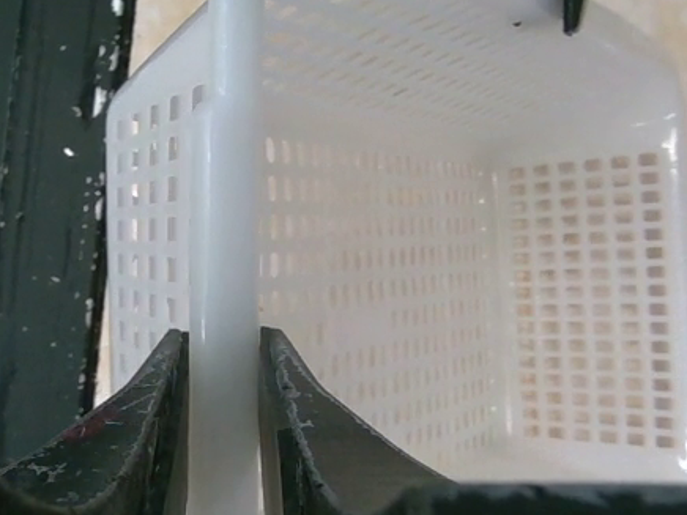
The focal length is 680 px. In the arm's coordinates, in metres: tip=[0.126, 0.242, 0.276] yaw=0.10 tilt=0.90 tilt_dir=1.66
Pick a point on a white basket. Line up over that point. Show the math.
White basket: at (396, 169)
Spot straight below the gripper: (228, 342)
Gap right in the picture ≈ 0.078 m
Gap up in the picture ≈ 0.063 m
Picture right, in the arm's axes = (cos(yaw), sin(yaw)) = (cos(0.10), sin(0.10)) = (0.995, 0.100)
Picture up, in the arm's axes = (-sin(yaw), cos(yaw)) = (-0.100, 0.995)
Move = gap right · picture right + gap up · picture up = 0.078 · (0.995, 0.100) + 0.063 · (-0.100, 0.995) = (0.071, 0.070) m
New position = tip + move = (0.126, 0.242) + (0.071, 0.070) = (0.197, 0.312) m
Length of the move = √(0.071² + 0.070²) = 0.100 m
Lined up before the move (within 0.02 m)? 0.100 ≥ 0.02, so no
